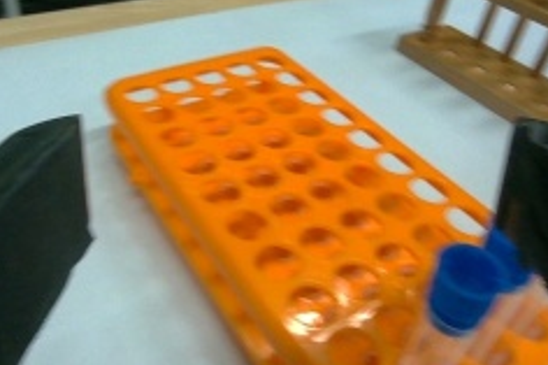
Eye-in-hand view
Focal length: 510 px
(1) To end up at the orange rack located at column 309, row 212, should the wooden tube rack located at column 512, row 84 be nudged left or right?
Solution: left
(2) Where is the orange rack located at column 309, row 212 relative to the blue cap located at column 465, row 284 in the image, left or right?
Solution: left
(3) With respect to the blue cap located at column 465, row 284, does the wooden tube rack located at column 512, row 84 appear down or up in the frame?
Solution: up
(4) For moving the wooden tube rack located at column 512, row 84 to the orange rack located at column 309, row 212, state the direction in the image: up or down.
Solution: down
